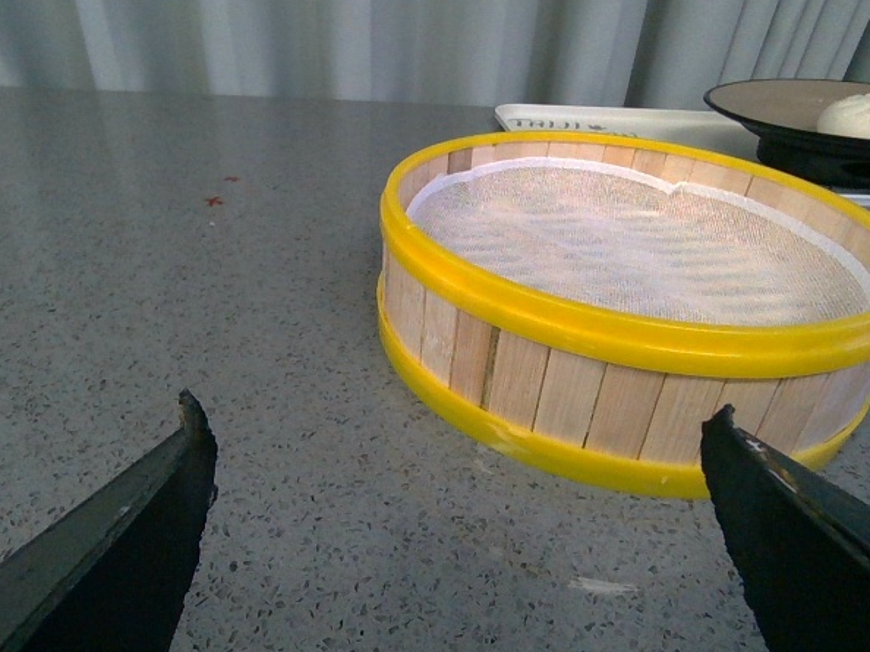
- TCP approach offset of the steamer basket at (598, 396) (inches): 2.8
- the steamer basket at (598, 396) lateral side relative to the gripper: right
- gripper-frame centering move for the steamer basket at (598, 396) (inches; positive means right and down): (2.1, 1.8)
